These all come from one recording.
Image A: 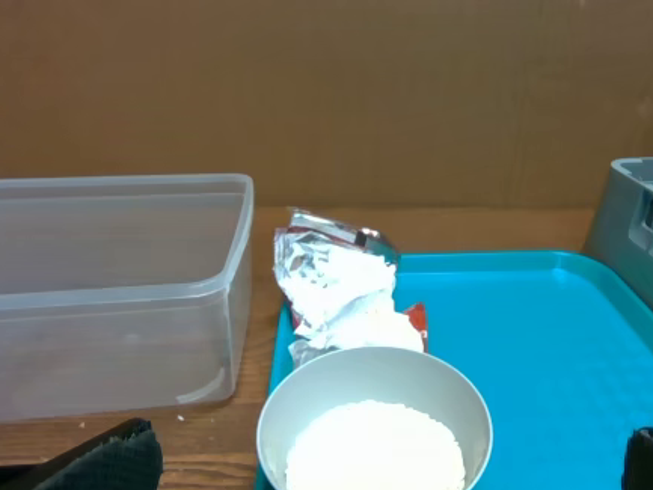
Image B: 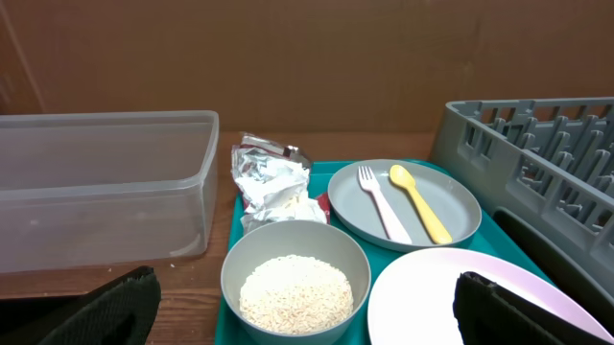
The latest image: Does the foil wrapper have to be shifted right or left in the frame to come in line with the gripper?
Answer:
Right.
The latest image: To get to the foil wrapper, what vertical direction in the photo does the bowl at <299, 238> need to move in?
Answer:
Up.
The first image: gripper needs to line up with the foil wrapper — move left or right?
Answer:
Left.
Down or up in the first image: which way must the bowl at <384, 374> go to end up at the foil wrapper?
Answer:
Up.
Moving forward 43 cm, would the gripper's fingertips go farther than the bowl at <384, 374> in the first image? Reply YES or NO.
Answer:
YES.
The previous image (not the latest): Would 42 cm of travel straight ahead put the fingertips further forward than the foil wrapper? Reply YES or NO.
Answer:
YES.
